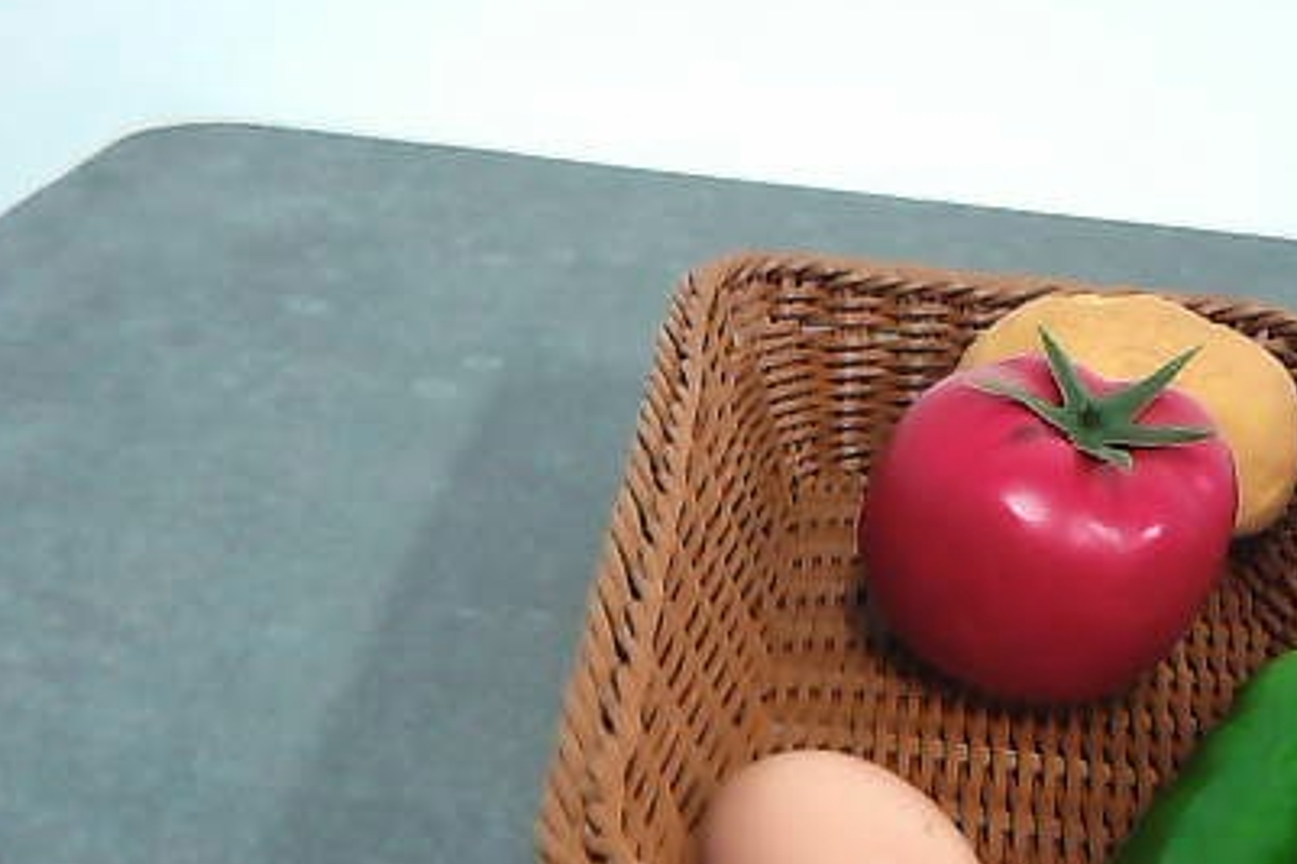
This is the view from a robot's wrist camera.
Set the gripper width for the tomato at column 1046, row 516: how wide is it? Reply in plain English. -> 3.0 inches, roughly.
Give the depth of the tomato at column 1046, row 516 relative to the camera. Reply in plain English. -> Estimated at 11.8 inches.
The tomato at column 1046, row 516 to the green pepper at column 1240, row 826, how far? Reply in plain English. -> Straight line: 2.9 inches.
